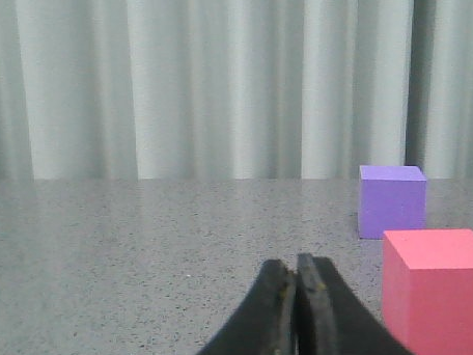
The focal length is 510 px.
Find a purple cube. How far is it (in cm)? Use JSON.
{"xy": [391, 189], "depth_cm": 47.8}
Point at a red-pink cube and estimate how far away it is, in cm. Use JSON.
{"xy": [446, 295], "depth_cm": 28.8}
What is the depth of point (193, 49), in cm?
70.7
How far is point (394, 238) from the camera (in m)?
0.33
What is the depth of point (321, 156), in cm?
71.4
